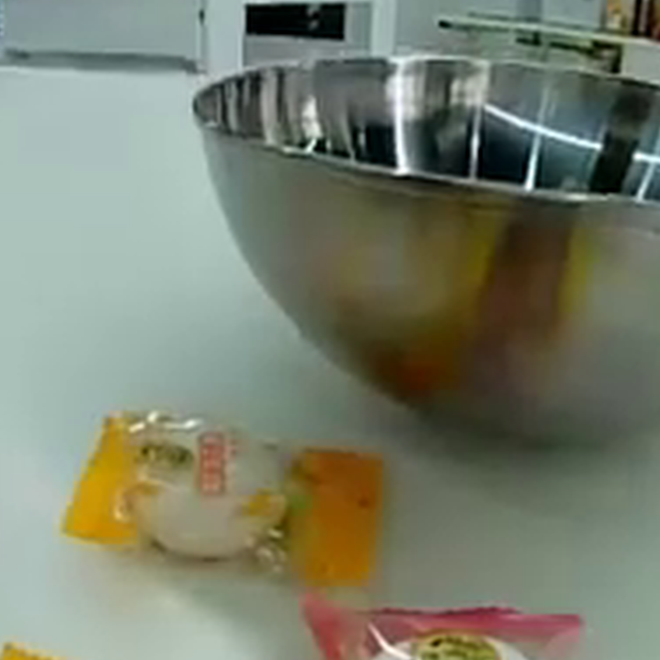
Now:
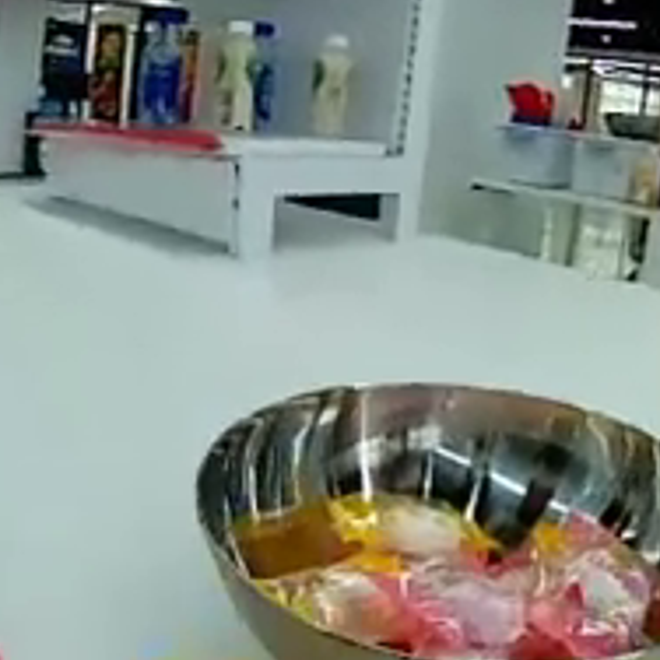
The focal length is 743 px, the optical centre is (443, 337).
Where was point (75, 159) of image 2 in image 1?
[28, 1]
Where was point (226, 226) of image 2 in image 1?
[193, 41]
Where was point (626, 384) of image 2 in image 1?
hidden
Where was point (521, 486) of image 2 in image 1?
[594, 141]
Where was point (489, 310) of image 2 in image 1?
hidden
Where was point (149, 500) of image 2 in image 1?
[128, 249]
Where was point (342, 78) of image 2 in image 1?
out of view
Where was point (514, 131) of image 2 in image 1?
out of view
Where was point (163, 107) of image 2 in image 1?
out of view
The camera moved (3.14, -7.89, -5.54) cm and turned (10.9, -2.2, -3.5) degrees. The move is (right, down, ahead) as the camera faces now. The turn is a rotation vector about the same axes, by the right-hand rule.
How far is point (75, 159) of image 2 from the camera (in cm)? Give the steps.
Same point in image 1: (28, 1)
Lens distortion: too large to triangulate
Depth by eye ≈ 129.2 cm
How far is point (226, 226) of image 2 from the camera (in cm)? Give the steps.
Same point in image 1: (193, 41)
Lens distortion: too large to triangulate
Depth by eye ≈ 101.0 cm
